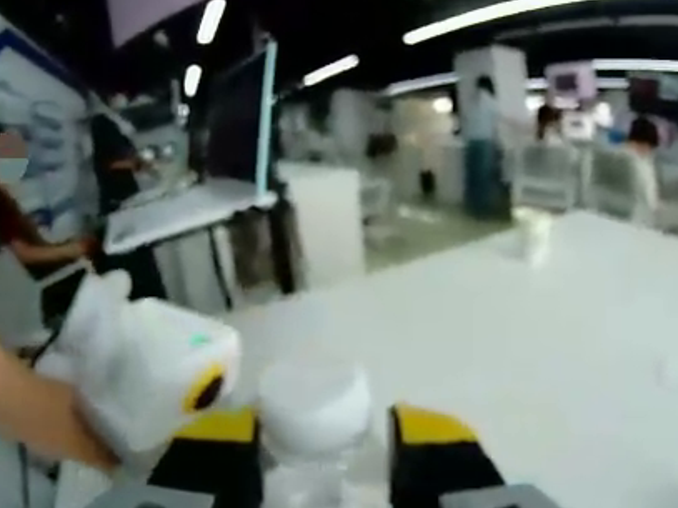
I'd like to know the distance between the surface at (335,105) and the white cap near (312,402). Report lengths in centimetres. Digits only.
490.2
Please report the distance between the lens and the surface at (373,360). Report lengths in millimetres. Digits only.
375
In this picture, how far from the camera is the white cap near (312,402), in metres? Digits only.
0.099
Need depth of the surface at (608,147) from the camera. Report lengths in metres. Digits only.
1.742
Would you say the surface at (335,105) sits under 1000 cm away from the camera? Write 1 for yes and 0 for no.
1
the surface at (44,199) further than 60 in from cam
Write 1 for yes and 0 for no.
1
